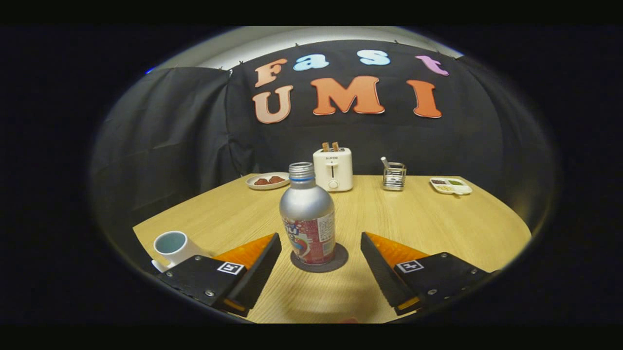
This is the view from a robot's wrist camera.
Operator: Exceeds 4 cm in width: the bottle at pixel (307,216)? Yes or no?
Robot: yes
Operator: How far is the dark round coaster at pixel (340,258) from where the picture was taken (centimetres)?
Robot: Roughly 25.0 cm.
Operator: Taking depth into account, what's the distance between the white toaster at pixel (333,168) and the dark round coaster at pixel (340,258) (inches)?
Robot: I get 15.2 in.
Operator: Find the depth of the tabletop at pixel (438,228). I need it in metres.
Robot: 0.276 m.
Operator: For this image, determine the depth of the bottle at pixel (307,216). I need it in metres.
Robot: Maybe 0.186 m.
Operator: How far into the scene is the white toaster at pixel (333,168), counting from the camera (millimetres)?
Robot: 574 mm, roughly.
